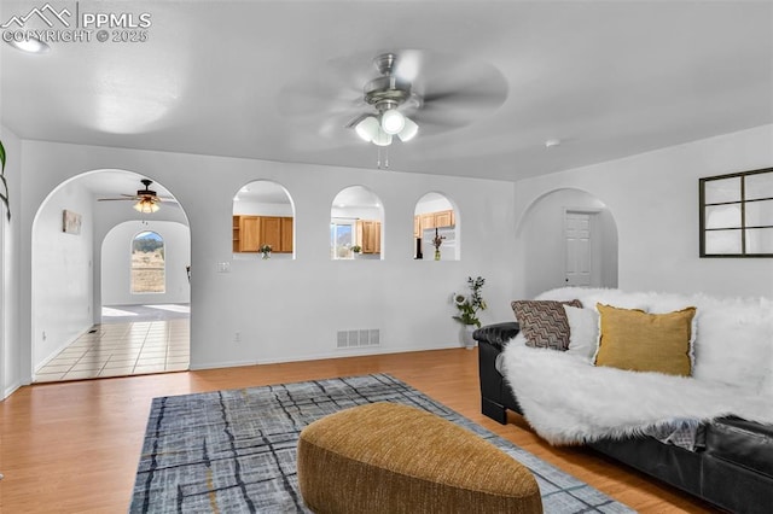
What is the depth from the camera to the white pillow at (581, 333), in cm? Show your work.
Edge pixels: (584, 307), (588, 360)
Physical size across the line of sight: about 37.2 cm
Size in pixels = sqrt((588 - 584)^2 + (360 - 307)^2) = 53 px
Focal length: about 450 px
Depth = focal length * physical size / size in pixels = 450 * 37.2 / 53 = 315.8 cm
